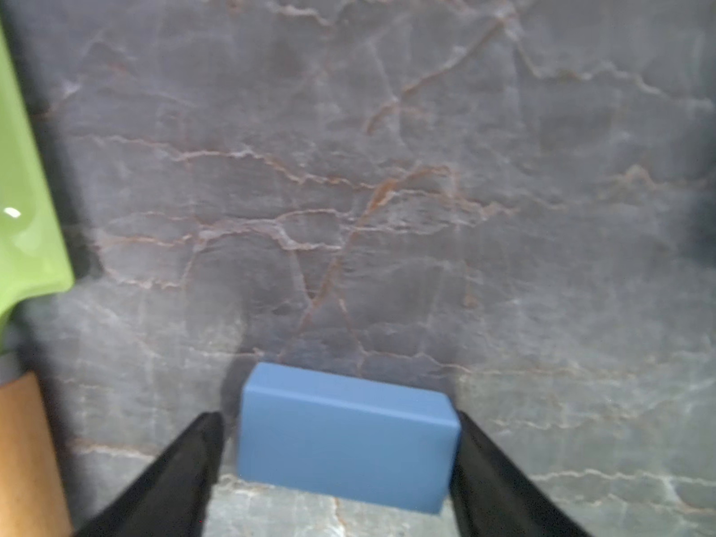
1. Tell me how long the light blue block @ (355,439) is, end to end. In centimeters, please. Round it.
6 cm
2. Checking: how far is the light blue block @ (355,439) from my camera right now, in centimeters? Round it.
8 cm
